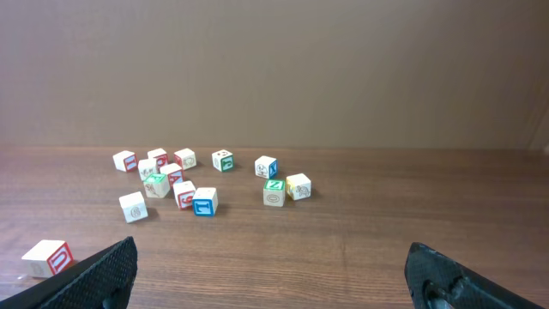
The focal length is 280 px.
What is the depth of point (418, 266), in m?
0.087
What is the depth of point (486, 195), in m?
0.452
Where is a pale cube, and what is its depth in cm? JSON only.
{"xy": [48, 257], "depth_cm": 30.7}
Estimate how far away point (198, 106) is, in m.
0.615
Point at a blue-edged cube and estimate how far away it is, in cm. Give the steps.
Location: (204, 198)
Edge pixels: (205, 188), (205, 215)
Apparent size = 215 - 188 = 27 px
Physical size ~ 4.1 cm
Distance from the camera = focal length * physical size / apparent size = 280 * 4.1 / 27 = 42.5 cm
